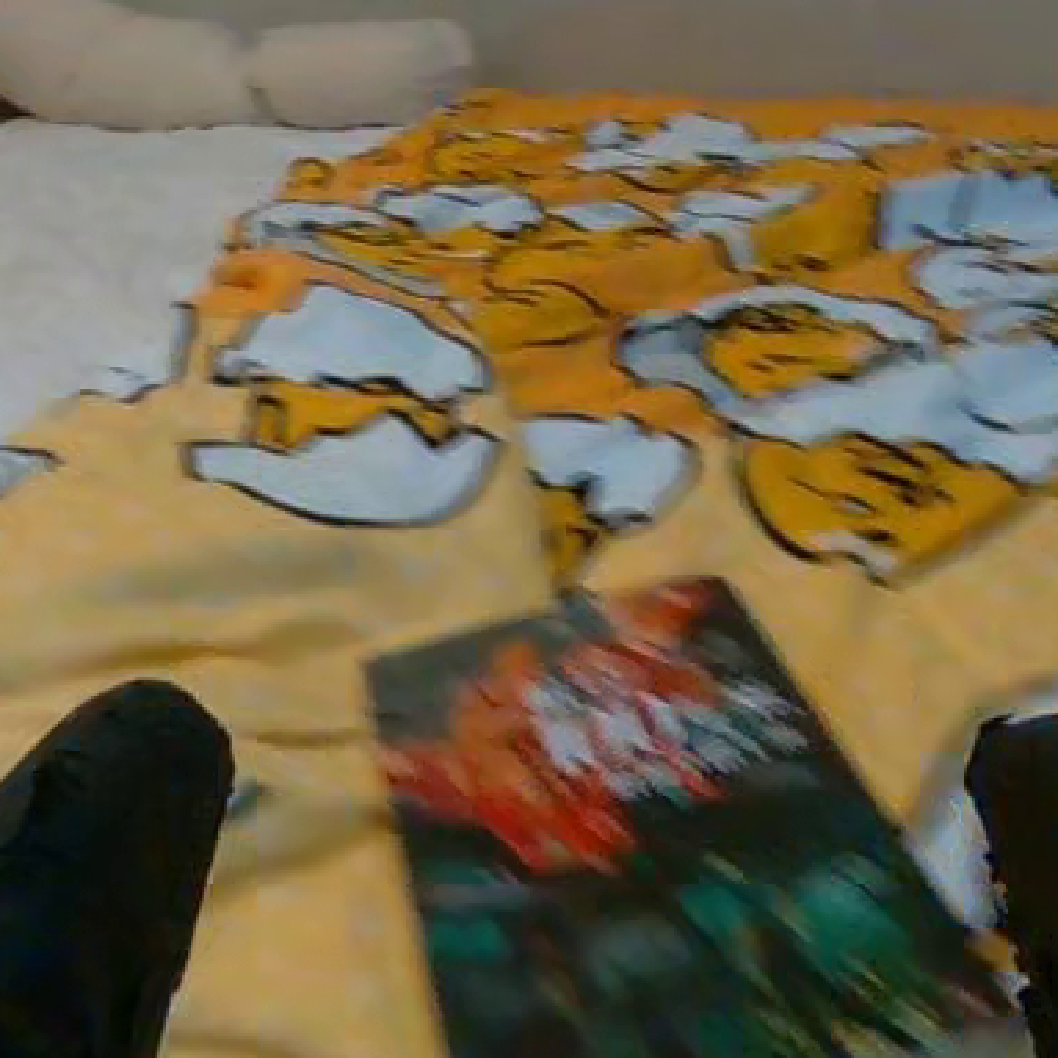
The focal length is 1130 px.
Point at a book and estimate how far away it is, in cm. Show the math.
Location: (664, 860)
Edges: (424, 928), (865, 793)
Size in pixels = √((865 − 424)² + (928 − 793)²) = 461 px
True size ≈ 13.3 cm
Depth = focal length × true size / size in pixels = 1130 × 13.3 / 461 = 32.6 cm
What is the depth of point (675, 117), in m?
1.178
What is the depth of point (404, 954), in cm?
31.0
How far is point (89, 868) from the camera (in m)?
0.075
